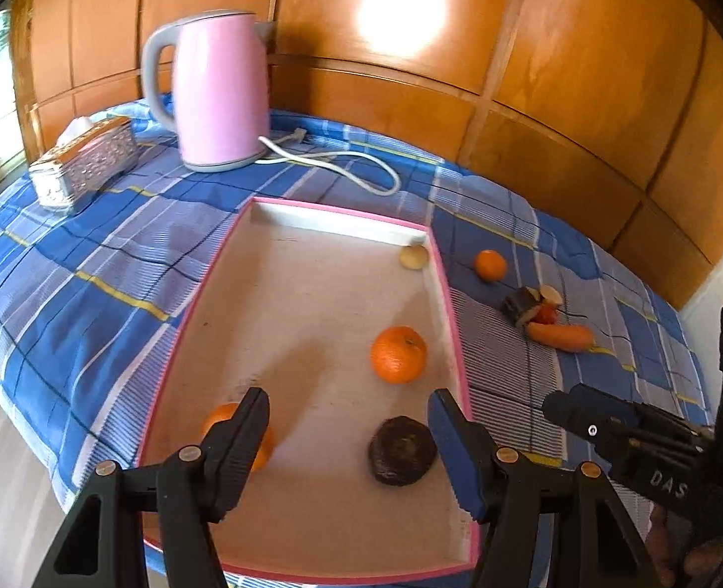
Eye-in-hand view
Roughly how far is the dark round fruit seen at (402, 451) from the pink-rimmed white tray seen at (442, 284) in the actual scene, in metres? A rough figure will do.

0.15 m

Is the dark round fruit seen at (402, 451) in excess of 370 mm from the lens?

no

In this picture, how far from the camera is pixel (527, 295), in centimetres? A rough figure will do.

28 cm

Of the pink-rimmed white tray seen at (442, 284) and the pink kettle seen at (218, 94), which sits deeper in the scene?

the pink kettle

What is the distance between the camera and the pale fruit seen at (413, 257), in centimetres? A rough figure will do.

29 cm

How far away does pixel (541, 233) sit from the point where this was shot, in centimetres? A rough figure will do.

41 cm

